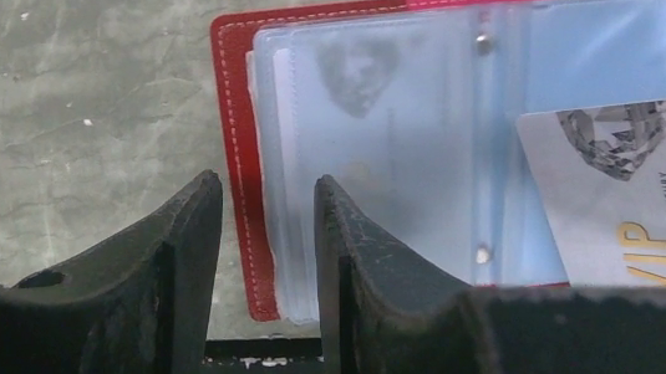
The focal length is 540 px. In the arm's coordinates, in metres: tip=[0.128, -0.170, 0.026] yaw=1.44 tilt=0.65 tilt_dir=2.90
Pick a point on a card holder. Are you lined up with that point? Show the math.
Card holder: pixel (393, 93)
Going straight down, the gripper lands at: (264, 164)
Gap right in the picture ~ 0.036 m
Gap up in the picture ~ 0.024 m
Picture right, in the arm's axes = (cos(yaw), sin(yaw)) = (cos(1.44), sin(1.44)) = (0.130, 0.991)
Picture up, in the arm's axes = (-sin(yaw), cos(yaw)) = (-0.991, 0.130)
Move = gap right * picture right + gap up * picture up = 0.036 * (0.130, 0.991) + 0.024 * (-0.991, 0.130) = (-0.019, 0.039) m
Target = tip + move = (0.128, -0.170) + (-0.019, 0.039) = (0.109, -0.131) m
Distance to move = sqrt((-0.019)**2 + 0.039**2) = 0.043 m
Lined up (within 0.02 m)? 0.043 >= 0.02, so no
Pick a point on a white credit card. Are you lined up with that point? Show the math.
White credit card: pixel (654, 170)
Going straight down, the gripper lands at: (264, 164)
Gap right in the picture ~ 0.096 m
Gap up in the picture ~ 0.010 m
Picture right, in the arm's axes = (cos(yaw), sin(yaw)) = (cos(1.44), sin(1.44)) = (0.130, 0.991)
Picture up, in the arm's axes = (-sin(yaw), cos(yaw)) = (-0.991, 0.130)
Move = gap right * picture right + gap up * picture up = 0.096 * (0.130, 0.991) + 0.010 * (-0.991, 0.130) = (0.003, 0.096) m
Target = tip + move = (0.128, -0.170) + (0.003, 0.096) = (0.131, -0.074) m
Distance to move = sqrt(0.003**2 + 0.096**2) = 0.096 m
Lined up (within 0.02 m)? 0.096 >= 0.02, so no
